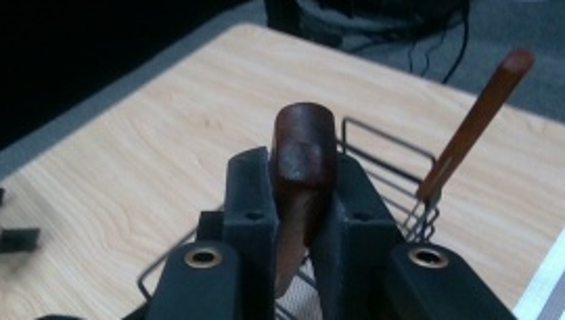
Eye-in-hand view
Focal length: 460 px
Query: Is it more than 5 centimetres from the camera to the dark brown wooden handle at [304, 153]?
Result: yes
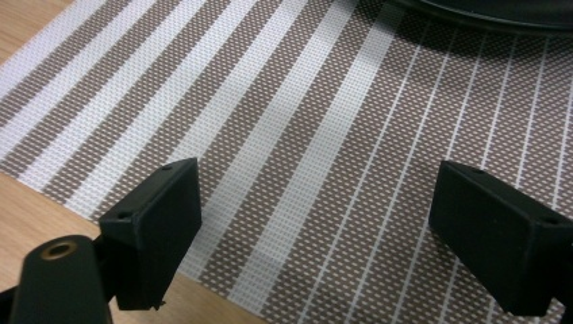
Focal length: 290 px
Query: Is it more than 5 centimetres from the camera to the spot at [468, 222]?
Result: yes
